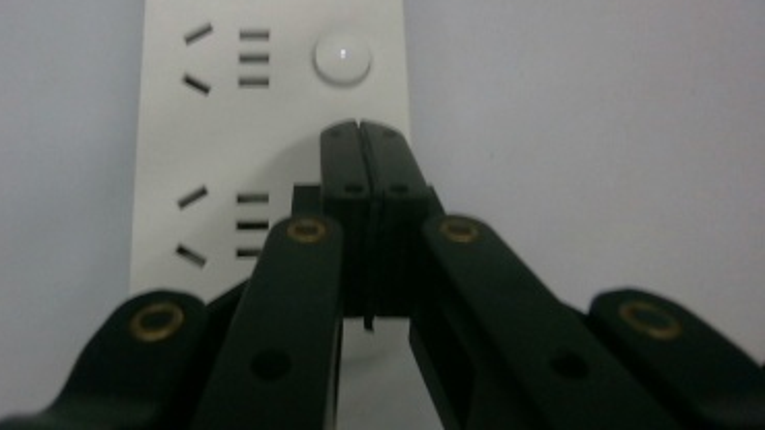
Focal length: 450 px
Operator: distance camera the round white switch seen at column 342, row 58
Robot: about 11.6 centimeters
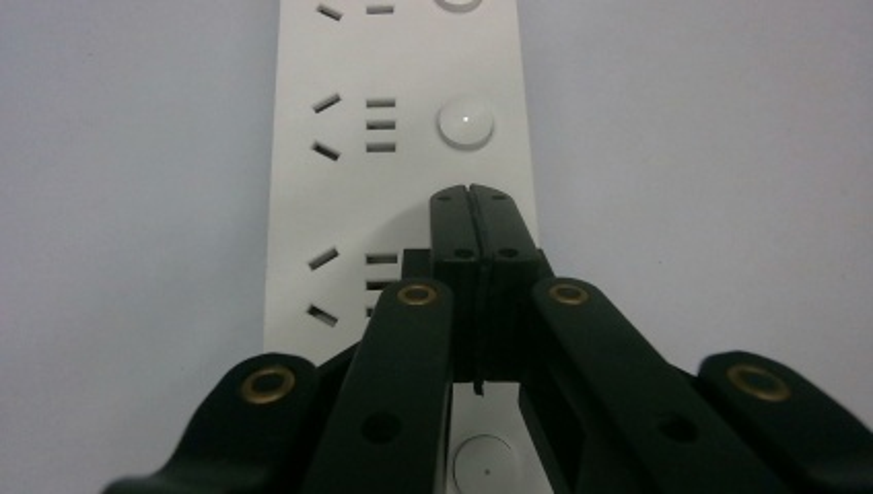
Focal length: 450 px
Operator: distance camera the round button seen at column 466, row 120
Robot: about 11.9 centimeters
